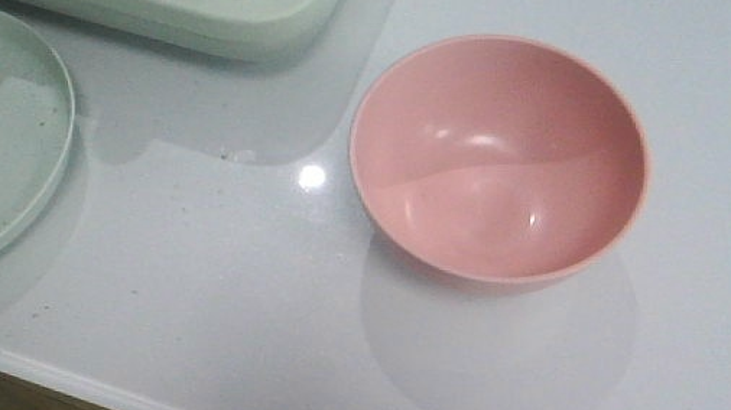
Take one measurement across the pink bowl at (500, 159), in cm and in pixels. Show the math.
Real size ≈ 13.3 cm
Edges: (351, 159), (646, 159)
Size in the image = 646 - 351 = 295 px
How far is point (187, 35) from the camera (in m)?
0.38
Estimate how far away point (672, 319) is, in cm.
35.4
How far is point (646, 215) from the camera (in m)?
0.38
